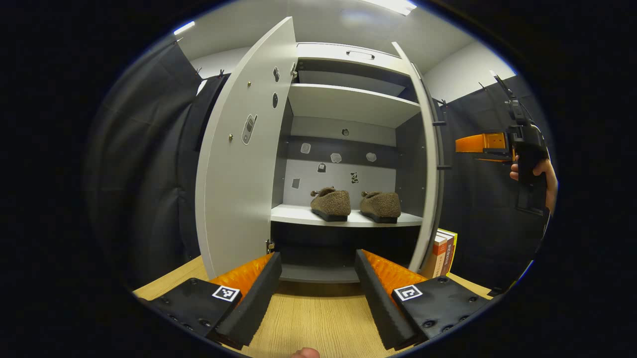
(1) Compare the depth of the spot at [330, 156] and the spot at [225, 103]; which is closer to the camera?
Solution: The spot at [225, 103].
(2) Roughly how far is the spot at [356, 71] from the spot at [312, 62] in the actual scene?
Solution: ~17.7 cm.
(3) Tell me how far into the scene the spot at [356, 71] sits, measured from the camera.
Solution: ~47.0 cm.
